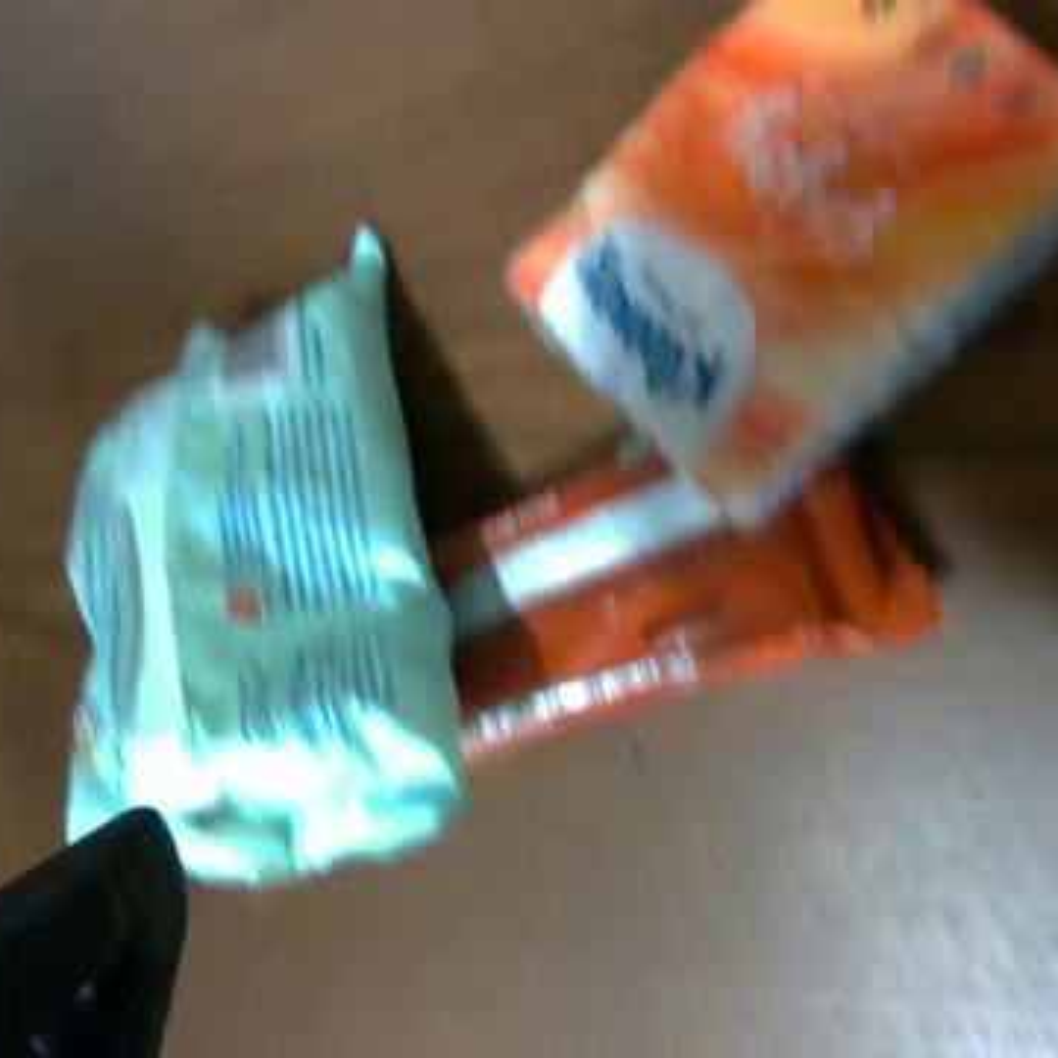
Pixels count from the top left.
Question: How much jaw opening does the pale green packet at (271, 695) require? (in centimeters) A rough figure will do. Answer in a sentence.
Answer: The pale green packet at (271, 695) measures 7 cm across.

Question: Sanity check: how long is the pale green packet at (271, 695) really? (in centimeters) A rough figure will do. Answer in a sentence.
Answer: In real life, the pale green packet at (271, 695) is about 10 cm long.

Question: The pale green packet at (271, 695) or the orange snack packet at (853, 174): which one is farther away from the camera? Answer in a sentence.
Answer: Of the pale green packet at (271, 695) and the orange snack packet at (853, 174), the one with the larger depth is the pale green packet.

